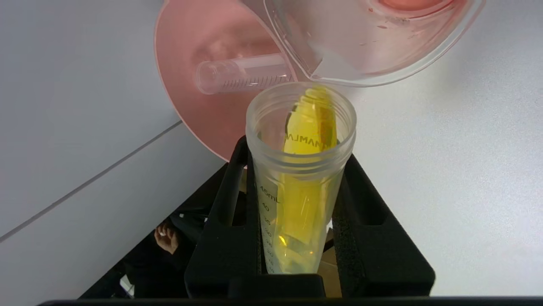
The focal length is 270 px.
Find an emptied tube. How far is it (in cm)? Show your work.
Location: (241, 75)
Edge pixels: (241, 57), (245, 91)
Apparent span = √((245 - 241)² + (91 - 57)²) = 34 px
Actual span ≈ 3.1 cm
Depth = focal length × actual span / apparent span = 270 × 3.1 / 34 = 24.6 cm
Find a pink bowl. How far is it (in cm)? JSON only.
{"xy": [186, 84], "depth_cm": 26.7}
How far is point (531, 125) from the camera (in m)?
0.178
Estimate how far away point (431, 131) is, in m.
0.219
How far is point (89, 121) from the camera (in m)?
0.293
